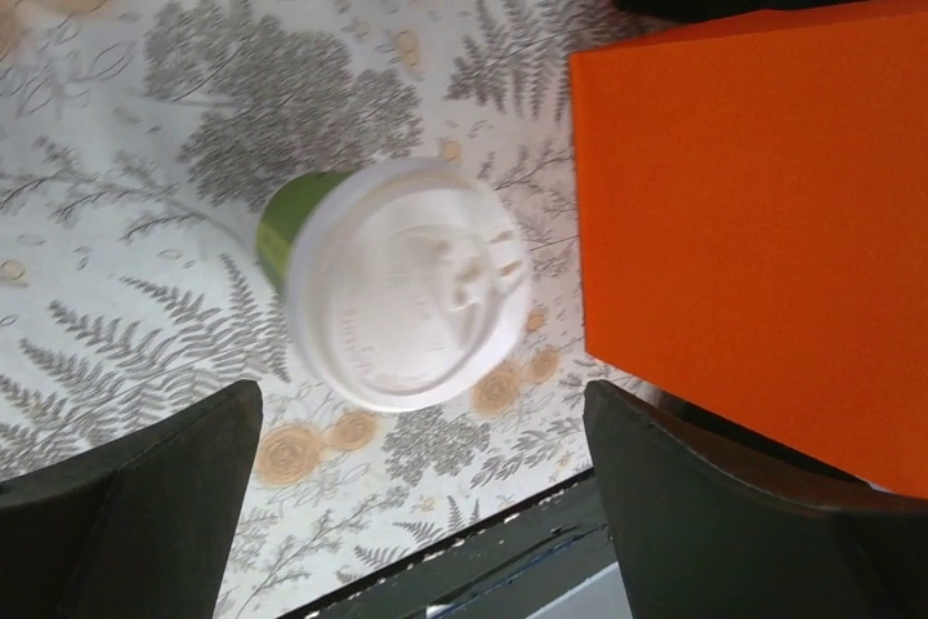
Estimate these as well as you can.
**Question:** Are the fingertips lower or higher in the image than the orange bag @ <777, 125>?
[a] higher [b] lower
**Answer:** b

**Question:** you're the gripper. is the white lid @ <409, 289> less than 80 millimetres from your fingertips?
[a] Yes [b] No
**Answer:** a

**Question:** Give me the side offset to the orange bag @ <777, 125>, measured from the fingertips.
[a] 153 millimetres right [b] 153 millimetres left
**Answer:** a

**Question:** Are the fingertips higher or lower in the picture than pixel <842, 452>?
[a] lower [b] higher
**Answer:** b

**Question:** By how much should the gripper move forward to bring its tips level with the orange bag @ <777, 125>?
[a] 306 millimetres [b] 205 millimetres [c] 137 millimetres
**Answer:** c

